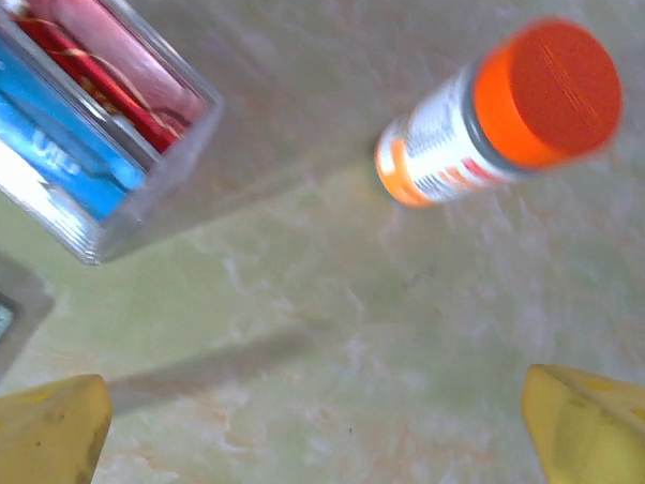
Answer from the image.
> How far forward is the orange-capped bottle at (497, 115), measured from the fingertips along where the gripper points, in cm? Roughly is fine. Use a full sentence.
In the pointing direction, the distance still to close between the jaws and the orange-capped bottle at (497, 115) is 8 centimeters.
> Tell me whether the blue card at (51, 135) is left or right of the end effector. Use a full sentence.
Relative to the end effector, the blue card at (51, 135) falls on the left.
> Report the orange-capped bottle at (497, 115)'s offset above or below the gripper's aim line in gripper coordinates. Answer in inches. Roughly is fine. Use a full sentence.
For the arm to point straight at the orange-capped bottle at (497, 115), its up/down shift in gripper coordinates is 2 inches up.
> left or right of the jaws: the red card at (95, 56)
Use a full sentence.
The red card at (95, 56) is positioned to the gripper's left.
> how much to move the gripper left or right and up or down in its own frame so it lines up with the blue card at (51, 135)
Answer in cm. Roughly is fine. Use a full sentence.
Aligning the claw with the blue card at (51, 135) in the gripper's own frame takes 10 centimeters to the left and 4 centimeters up.
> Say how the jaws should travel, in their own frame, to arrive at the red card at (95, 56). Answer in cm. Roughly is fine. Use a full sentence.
Using the gripper's own axes, the move from the fingertips to the red card at (95, 56) is 8 centimeters to the left, 7 centimeters up and 10 centimeters forward.
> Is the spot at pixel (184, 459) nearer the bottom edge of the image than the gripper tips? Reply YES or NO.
YES.
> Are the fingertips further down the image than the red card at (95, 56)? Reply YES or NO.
YES.
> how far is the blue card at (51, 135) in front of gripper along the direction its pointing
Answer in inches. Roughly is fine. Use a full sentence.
The fingertips would draw level with the blue card at (51, 135) after a forward move of 4 inches.
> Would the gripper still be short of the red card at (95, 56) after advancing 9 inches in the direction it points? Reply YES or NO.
NO
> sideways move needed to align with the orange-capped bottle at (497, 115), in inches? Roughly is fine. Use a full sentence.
The side-to-side move that centers the gripper on the orange-capped bottle at (497, 115) is 3 inches to the right.
